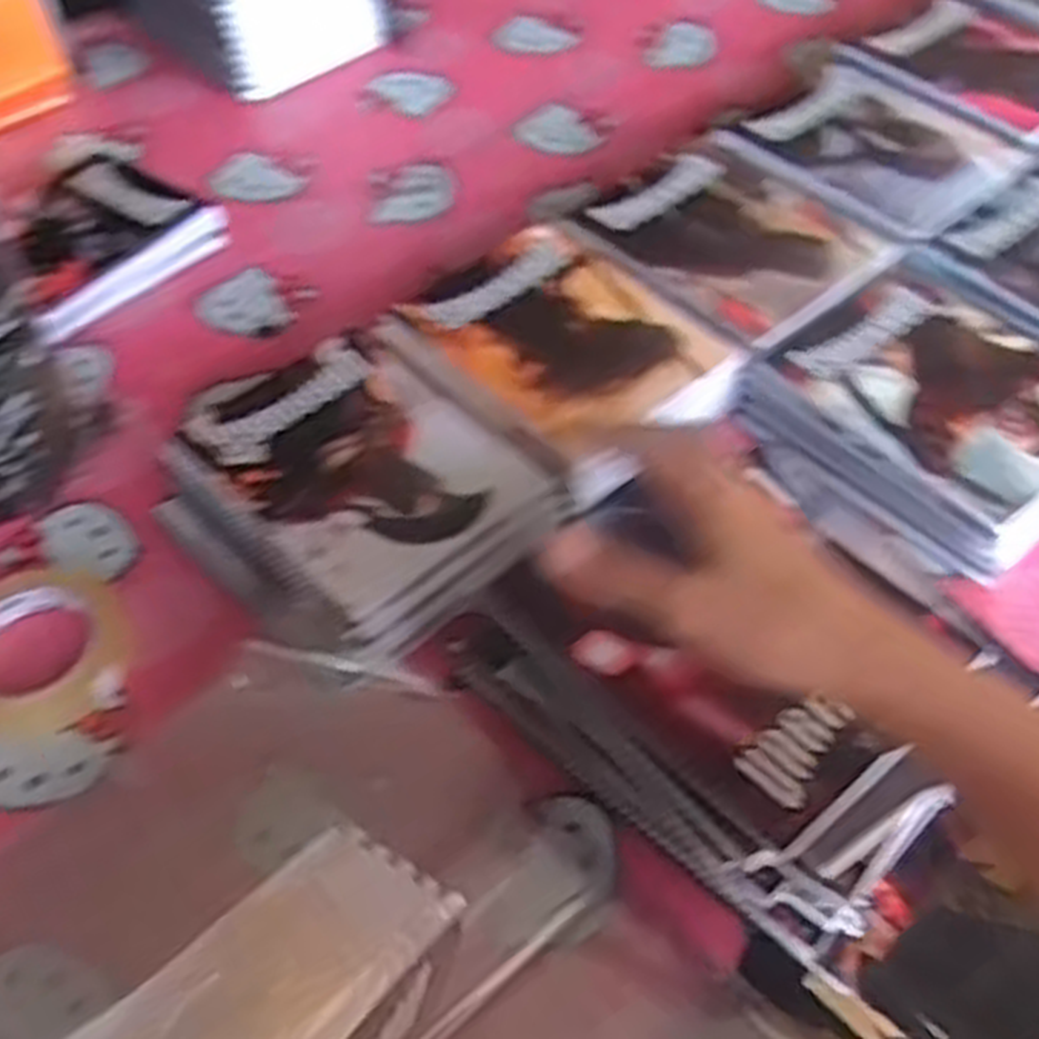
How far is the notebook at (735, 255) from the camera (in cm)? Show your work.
Edge pixels: (576, 220), (892, 251)
Real size ≈ 22.8 cm
Size in the image = √((892 - 576)² + (251 - 220)²) = 318 px
Focal length ≈ 1230 px
Distance = focal length × real size / size in the image = 1230 × 22.8 / 318 = 88.2 cm
